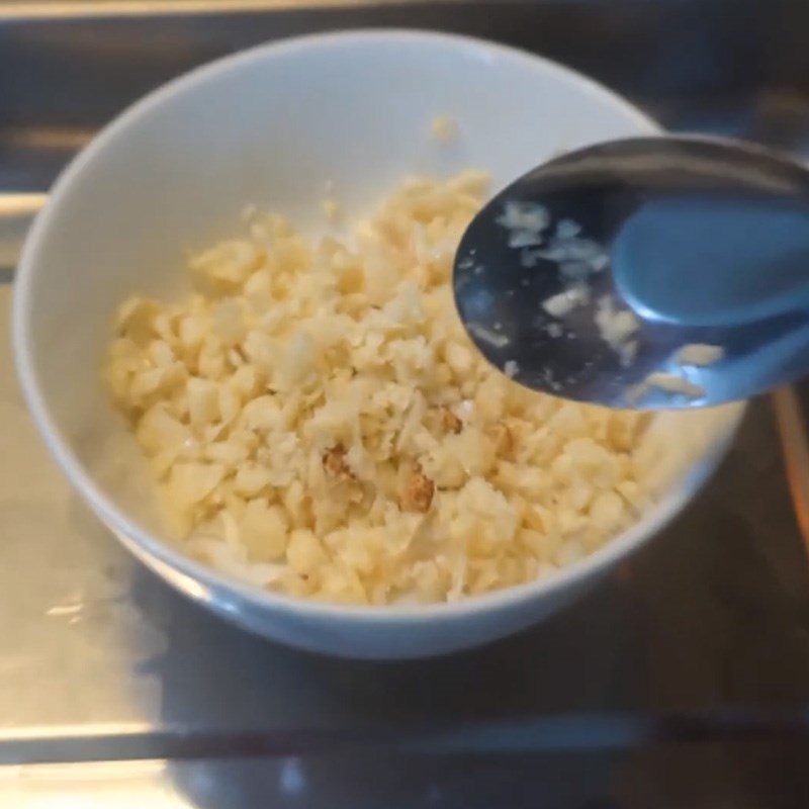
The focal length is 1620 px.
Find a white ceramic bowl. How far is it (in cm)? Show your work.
Pixel: (287, 173)
Edge pixels: (186, 593), (373, 31)
Size in pixels = √((373 - 186)² + (593 - 31)²) = 592 px
Real size ≈ 10.6 cm
Depth = focal length · real size / size in pixels = 1620 · 10.6 / 592 = 29.0 cm
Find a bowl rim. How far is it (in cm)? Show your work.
Pixel: (214, 574)
Edge pixels: (93, 140), (563, 590)
Size in pixels = √((563 - 93)² + (590 - 140)²) = 651 px
Real size ≈ 9.8 cm
Depth = focal length · real size / size in pixels = 1620 · 9.8 / 651 = 24.4 cm
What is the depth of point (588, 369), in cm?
25.0
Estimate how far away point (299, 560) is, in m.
0.26
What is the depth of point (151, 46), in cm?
33.4
